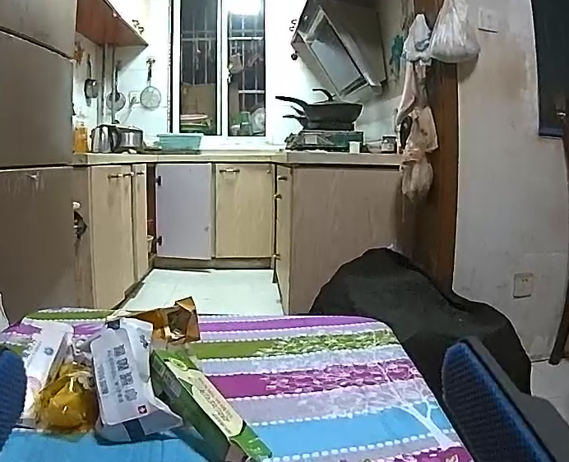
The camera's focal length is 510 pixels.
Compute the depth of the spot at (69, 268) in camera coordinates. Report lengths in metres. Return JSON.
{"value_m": 1.497}
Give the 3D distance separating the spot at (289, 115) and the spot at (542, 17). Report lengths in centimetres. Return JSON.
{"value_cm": 164.7}
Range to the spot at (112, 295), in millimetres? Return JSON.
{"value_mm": 2299}
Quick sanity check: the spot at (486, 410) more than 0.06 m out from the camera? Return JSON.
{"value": true}
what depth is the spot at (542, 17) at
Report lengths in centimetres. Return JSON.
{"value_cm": 169.9}
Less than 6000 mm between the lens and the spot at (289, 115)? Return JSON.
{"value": true}
